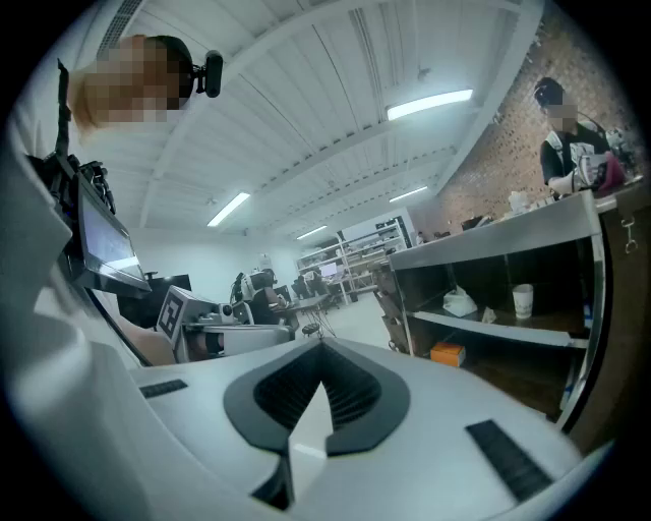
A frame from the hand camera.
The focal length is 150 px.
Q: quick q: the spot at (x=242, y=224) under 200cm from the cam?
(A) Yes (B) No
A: B
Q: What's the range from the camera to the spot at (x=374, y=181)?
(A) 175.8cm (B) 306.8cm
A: B
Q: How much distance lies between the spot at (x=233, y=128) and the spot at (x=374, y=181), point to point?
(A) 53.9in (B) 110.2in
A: B
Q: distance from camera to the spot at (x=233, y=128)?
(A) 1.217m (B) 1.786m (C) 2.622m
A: A
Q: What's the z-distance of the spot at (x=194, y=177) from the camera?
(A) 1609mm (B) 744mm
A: A
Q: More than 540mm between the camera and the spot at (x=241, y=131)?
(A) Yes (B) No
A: A
